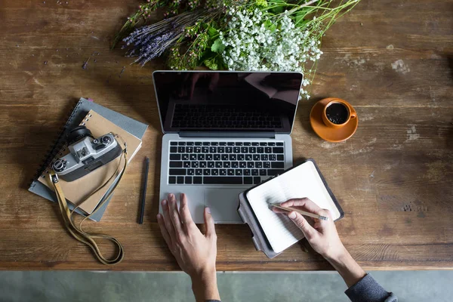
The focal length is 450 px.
Prompt: I'd like the distance from the camera to the blank notebook page. Round it. Don't use digits.
Response: One hundred centimetres

Prompt: From where this photo was taken, how far away is the open laptop? Round it. Don't use digits.
Response: One hundred six centimetres

Prompt: Depth reading at the laptop keyboard? Round it. Don't use digits.
Response: One hundred six centimetres

Prompt: Along the viewing direction, how far away is the gray notebook cover? Round it. Don't use digits.
Response: One hundred six centimetres

Prompt: Tell me the distance from the viewpoint to the vintage camera. Round it. Don't use digits.
Response: Ninety-seven centimetres

Prompt: How far back from the lens is the point at 0,95? Round it. Don't use digits.
Response: One hundred twelve centimetres

